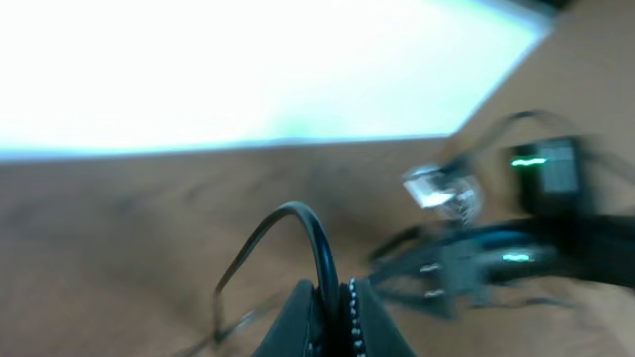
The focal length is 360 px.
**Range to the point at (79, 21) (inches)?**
About 15.5 in.

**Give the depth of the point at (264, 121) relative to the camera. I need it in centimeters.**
About 65.5 cm.

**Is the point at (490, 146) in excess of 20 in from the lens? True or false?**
True.

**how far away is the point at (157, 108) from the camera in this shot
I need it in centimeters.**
About 53.1 cm.

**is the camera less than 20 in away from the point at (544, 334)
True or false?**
False.

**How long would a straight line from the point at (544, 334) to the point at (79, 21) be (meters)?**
About 0.902 m.

